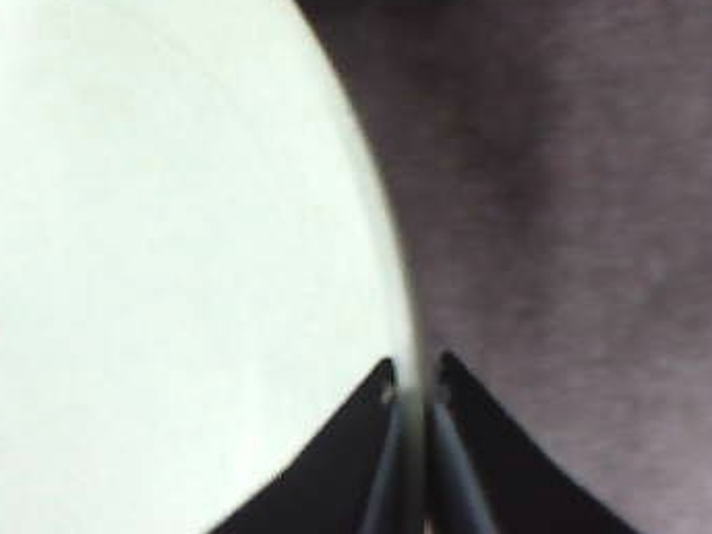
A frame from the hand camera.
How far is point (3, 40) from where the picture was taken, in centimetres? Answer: ~18.7 centimetres
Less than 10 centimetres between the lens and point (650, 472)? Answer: no
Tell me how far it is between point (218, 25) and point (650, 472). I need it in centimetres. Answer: ~12.7 centimetres
